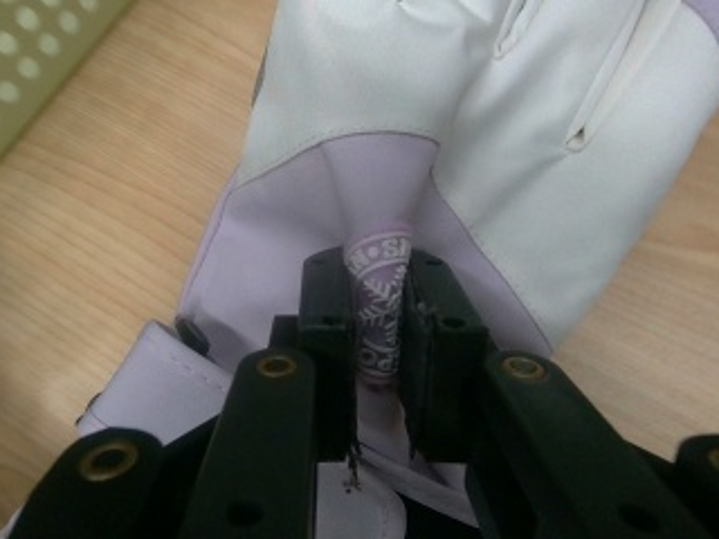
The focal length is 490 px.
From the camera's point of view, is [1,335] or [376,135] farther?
[1,335]

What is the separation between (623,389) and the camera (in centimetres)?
18.9

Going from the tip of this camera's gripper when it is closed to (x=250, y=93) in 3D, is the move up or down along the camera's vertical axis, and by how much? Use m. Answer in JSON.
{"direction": "up", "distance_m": 0.092}

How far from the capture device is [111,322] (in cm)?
20.0

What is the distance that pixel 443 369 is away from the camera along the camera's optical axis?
0.08 meters

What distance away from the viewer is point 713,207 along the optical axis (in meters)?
0.21

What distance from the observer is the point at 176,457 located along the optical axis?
0.06m

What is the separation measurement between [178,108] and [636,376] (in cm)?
22.9

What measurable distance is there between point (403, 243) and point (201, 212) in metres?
0.14

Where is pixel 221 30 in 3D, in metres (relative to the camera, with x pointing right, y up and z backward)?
(-0.071, 0.124, -0.246)

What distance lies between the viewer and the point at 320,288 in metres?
0.09

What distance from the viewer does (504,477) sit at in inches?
2.69

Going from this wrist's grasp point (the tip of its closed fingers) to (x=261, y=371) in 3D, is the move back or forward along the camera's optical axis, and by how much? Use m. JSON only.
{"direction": "back", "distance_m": 0.044}

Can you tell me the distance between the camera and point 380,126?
0.310 ft

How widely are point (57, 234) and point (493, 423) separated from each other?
0.22 metres

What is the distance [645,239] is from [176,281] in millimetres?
196

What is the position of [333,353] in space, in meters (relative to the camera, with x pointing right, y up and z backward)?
(-0.004, -0.013, -0.076)

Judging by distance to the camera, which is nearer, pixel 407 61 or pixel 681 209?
pixel 407 61

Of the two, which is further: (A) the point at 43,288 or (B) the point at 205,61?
(B) the point at 205,61

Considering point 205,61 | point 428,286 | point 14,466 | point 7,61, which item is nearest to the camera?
point 428,286

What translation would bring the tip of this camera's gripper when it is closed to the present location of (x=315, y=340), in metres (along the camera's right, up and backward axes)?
(-0.007, -0.005, 0.037)

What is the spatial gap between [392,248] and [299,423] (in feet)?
0.15

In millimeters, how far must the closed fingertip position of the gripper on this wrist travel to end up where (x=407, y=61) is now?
51

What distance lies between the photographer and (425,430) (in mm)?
79

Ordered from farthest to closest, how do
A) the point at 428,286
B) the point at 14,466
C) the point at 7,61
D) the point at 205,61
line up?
the point at 205,61
the point at 7,61
the point at 14,466
the point at 428,286

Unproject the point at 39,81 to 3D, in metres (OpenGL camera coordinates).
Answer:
(-0.155, 0.091, -0.223)
